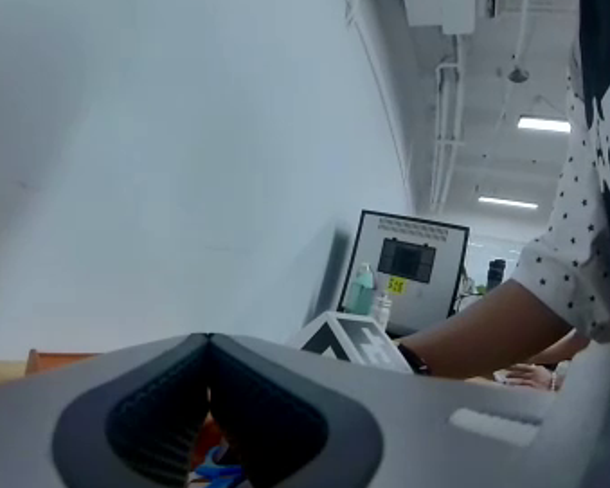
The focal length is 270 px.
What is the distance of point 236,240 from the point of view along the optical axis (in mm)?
625

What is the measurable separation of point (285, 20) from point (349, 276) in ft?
3.050

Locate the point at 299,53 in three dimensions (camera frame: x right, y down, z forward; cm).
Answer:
(1.9, -56.6, 71.6)

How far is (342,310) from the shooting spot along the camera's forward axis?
1.143 meters

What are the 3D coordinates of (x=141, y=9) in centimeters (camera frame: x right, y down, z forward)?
(-22.4, -36.4, 26.9)

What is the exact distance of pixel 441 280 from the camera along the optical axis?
1060mm

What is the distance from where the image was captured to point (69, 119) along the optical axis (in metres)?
0.232

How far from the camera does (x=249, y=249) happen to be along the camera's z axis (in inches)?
26.76

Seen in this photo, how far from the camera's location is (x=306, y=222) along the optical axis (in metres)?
0.957

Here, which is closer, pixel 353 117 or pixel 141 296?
pixel 141 296

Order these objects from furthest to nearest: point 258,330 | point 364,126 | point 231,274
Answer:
point 364,126 > point 258,330 > point 231,274

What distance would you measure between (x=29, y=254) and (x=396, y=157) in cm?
281.6

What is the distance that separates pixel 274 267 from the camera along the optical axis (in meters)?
0.820

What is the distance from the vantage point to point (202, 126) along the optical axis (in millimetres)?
449

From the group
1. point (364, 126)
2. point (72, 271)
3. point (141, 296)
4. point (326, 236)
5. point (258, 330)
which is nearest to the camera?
point (72, 271)

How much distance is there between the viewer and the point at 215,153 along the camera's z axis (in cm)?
49.6

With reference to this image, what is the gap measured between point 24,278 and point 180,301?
304 millimetres

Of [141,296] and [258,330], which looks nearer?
[141,296]

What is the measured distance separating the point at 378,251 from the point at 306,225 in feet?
1.162

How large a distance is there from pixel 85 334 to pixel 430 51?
355.4cm

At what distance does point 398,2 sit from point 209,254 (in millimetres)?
2608

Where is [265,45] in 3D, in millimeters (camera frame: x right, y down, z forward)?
(-67, -484, 564)

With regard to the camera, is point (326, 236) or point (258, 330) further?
point (326, 236)
